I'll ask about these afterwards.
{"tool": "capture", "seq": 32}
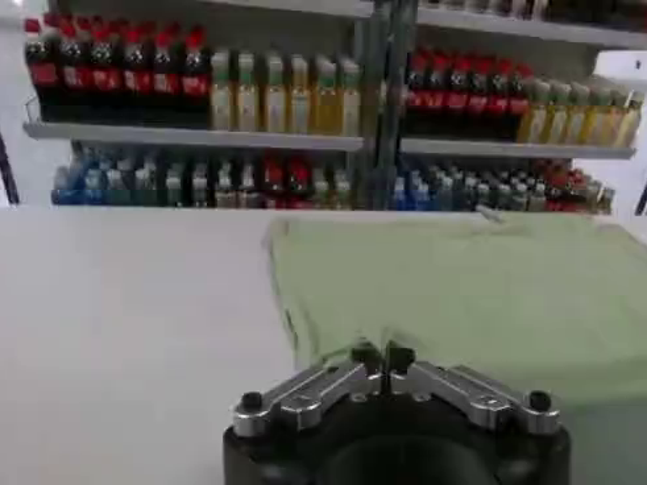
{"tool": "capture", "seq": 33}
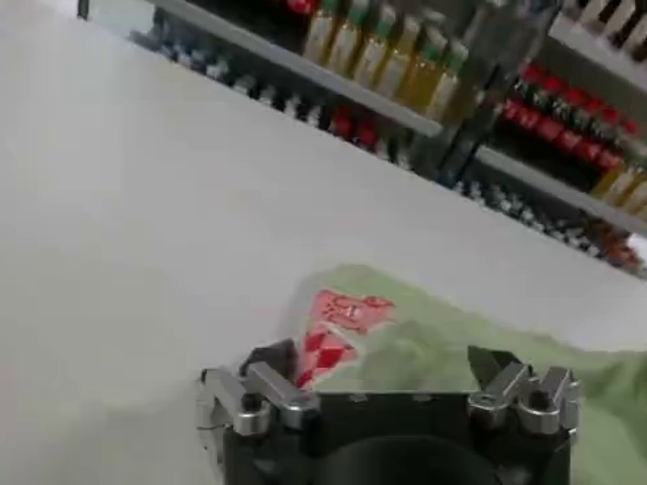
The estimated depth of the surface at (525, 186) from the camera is 58.8 inches.
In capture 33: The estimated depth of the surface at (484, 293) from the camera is 14.4 inches.
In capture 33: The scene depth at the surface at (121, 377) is 7.2 inches.
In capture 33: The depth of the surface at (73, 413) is 6.4 inches.
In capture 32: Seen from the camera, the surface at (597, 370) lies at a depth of 13.1 inches.
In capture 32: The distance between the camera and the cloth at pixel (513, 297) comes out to 17.7 inches.
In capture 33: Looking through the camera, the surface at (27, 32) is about 15.9 inches away.
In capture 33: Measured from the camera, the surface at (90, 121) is 12.9 inches away.
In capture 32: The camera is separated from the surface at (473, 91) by 51.3 inches.
